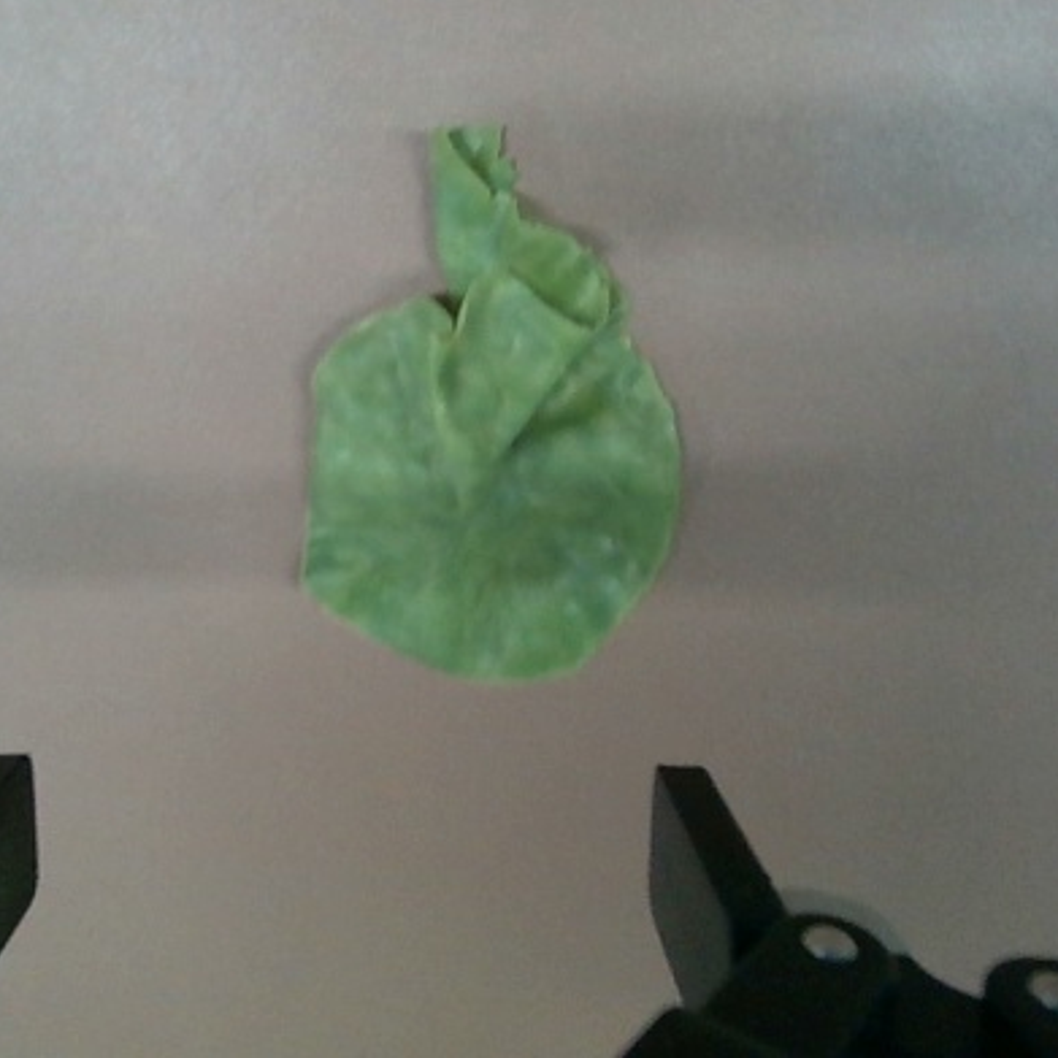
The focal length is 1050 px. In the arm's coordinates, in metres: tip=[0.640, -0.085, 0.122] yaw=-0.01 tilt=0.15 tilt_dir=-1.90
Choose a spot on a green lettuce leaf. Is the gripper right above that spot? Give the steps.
Green lettuce leaf: pixel (496, 442)
Going straight down, the gripper lands at: (395, 544)
Error right in the image ≈ 0.028 m
Error up in the image ≈ 0.030 m
Image right, in the arm's axes = (cos(yaw), sin(yaw)) = (cos(-0.01), sin(-0.01)) = (1.000, -0.010)
Image up, in the arm's axes = (-sin(yaw), cos(yaw)) = (0.010, 1.000)
Move = error right × image right + error up × image up = 0.028 × (1.000, -0.010) + 0.030 × (0.010, 1.000) = (0.028, 0.030) m
Target = tip + move = (0.640, -0.085) + (0.028, 0.030) = (0.668, -0.055) m
Distance to move = √(0.028² + 0.030²) = 0.041 m
Lined up (within 0.02 m)? 0.041 ≥ 0.02, so no
